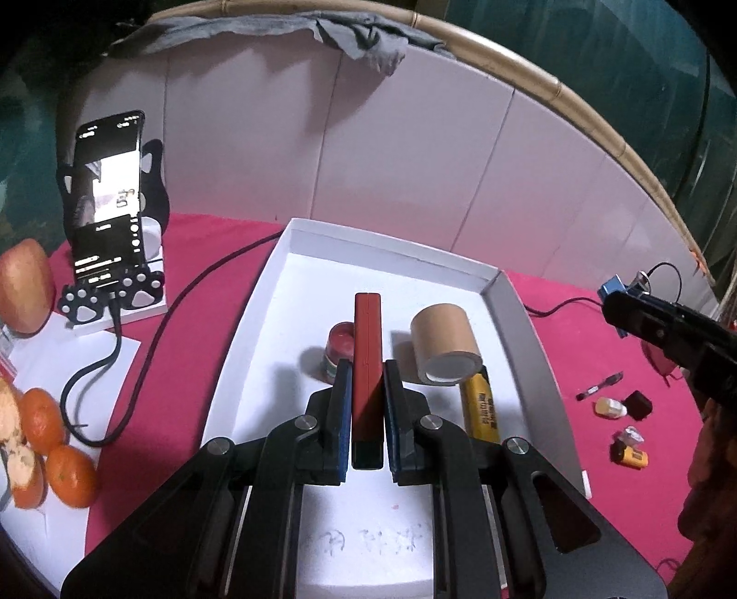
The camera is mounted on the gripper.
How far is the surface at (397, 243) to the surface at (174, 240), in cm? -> 25.1 cm
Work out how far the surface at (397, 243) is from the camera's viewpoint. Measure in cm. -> 29.5 cm
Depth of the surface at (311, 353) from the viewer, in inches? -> 8.4 in
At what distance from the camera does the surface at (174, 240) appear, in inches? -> 10.3 in
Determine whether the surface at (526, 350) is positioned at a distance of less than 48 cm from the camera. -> yes
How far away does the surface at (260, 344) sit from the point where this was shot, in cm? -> 20.7 cm
